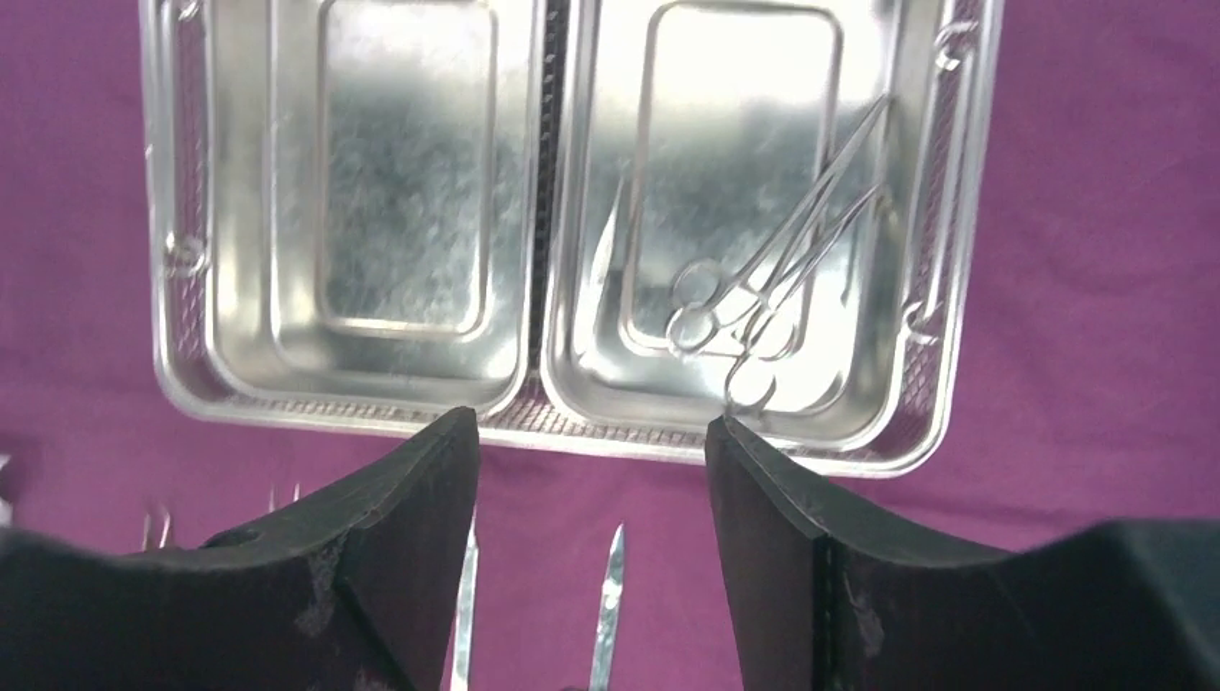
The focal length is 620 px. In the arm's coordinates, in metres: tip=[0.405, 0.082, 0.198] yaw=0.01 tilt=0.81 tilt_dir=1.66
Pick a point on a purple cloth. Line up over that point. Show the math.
Purple cloth: at (1082, 439)
Going straight down, the gripper lands at: (622, 365)
Offset right in the picture ~ 0.237 m
Offset up in the picture ~ -0.037 m
Picture right, in the arm's axes = (cos(yaw), sin(yaw)) = (cos(0.01), sin(0.01)) = (1.000, 0.010)
Picture up, in the arm's axes = (-sin(yaw), cos(yaw)) = (-0.010, 1.000)
Move = offset right * picture right + offset up * picture up = 0.237 * (1.000, 0.010) + (-0.037) * (-0.010, 1.000) = (0.237, -0.035) m
New position = tip + move = (0.405, 0.082) + (0.237, -0.035) = (0.642, 0.047) m
Distance to move = sqrt(0.237**2 + (-0.035)**2) = 0.240 m
Lined up to begin with (within 0.02 m)? 0.240 >= 0.02, so no
